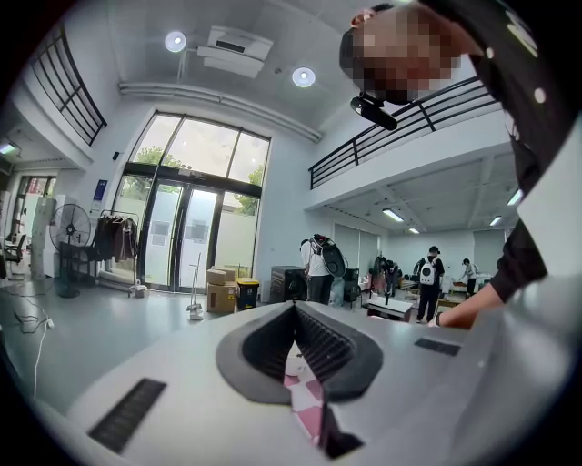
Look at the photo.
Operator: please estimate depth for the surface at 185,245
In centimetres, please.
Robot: 254
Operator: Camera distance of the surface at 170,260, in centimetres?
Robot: 233
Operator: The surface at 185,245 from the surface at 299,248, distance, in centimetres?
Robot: 272
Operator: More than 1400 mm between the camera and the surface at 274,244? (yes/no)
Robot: Yes.
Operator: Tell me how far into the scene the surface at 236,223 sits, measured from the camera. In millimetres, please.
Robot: 3125
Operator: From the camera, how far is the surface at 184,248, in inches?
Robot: 99
